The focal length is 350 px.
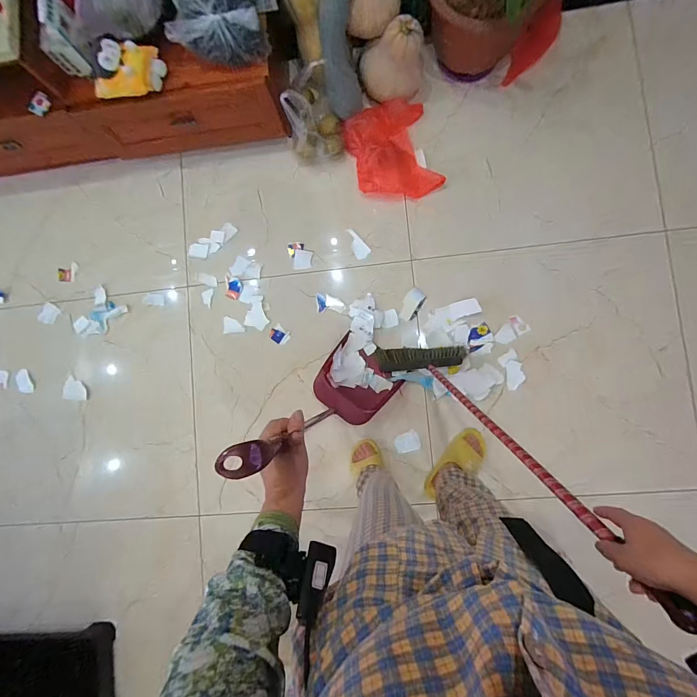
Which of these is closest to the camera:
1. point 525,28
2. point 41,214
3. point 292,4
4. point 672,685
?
point 672,685

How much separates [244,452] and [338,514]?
868mm

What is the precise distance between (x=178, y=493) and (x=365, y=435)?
67.0 cm

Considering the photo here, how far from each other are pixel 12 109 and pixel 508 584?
1.72 meters

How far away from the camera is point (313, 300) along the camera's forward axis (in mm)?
1208

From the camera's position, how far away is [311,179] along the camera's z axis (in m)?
1.22

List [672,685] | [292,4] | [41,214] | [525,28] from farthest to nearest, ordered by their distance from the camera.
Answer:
1. [41,214]
2. [525,28]
3. [292,4]
4. [672,685]

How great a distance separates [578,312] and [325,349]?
843mm

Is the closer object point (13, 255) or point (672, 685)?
point (672, 685)

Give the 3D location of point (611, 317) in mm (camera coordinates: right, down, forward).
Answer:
(833, -98, 1119)

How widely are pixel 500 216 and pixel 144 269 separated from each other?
1.27m

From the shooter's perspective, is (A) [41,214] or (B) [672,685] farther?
(A) [41,214]

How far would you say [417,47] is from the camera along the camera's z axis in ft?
3.36

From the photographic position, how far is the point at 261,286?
1.24m

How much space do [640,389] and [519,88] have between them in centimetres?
105.7

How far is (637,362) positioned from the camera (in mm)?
1099

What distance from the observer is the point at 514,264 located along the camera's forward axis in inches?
43.96

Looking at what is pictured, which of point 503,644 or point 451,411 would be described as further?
point 451,411

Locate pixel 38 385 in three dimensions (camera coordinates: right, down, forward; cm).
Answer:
(-114.7, 13.7, 130.5)

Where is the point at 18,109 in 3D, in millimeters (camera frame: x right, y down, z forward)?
(-1048, -757, 1120)

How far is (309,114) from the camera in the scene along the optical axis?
3.522 feet

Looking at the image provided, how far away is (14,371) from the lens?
1289mm

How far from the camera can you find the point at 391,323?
1.17 meters
